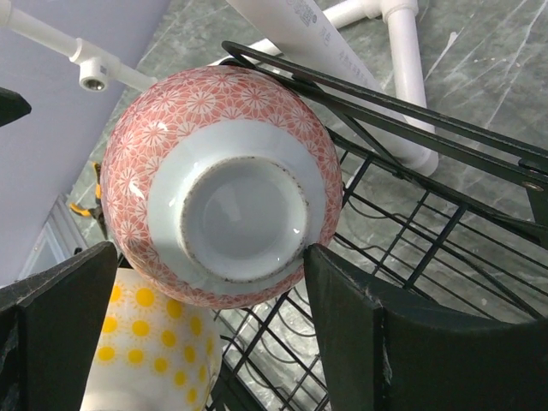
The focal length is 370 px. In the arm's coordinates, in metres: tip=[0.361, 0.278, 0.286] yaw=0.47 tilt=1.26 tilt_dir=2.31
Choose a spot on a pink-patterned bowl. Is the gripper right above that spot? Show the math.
Pink-patterned bowl: at (221, 173)
Going straight down, the gripper lands at: (209, 250)
Error right in the image ≈ 0.023 m
Error up in the image ≈ 0.022 m
Image right, in the arm's axes = (cos(yaw), sin(yaw)) = (cos(0.47), sin(0.47)) = (0.892, 0.453)
Image up, in the arm's axes = (-sin(yaw), cos(yaw)) = (-0.453, 0.892)
Move = error right × image right + error up × image up = 0.023 × (0.892, 0.453) + 0.022 × (-0.453, 0.892) = (0.011, 0.030) m
Target = tip + move = (0.361, 0.278) + (0.011, 0.030) = (0.372, 0.308) m
Length of the move = √(0.011² + 0.030²) = 0.032 m
Lined up (within 0.02 m)? 0.032 ≥ 0.02, so no
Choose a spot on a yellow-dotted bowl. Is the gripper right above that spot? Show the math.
Yellow-dotted bowl: at (155, 367)
Going straight down, the gripper lands at: (209, 250)
Error right in the image ≈ -0.037 m
Error up in the image ≈ -0.047 m
Image right, in the arm's axes = (cos(yaw), sin(yaw)) = (cos(0.47), sin(0.47)) = (0.892, 0.453)
Image up, in the arm's axes = (-sin(yaw), cos(yaw)) = (-0.453, 0.892)
Move = error right × image right + error up × image up = -0.037 × (0.892, 0.453) + (-0.047) × (-0.453, 0.892) = (-0.012, -0.059) m
Target = tip + move = (0.361, 0.278) + (-0.012, -0.059) = (0.349, 0.219) m
Length of the move = √((-0.012)² + (-0.059)²) = 0.060 m
Lined up (within 0.02 m)? 0.060 ≥ 0.02, so no
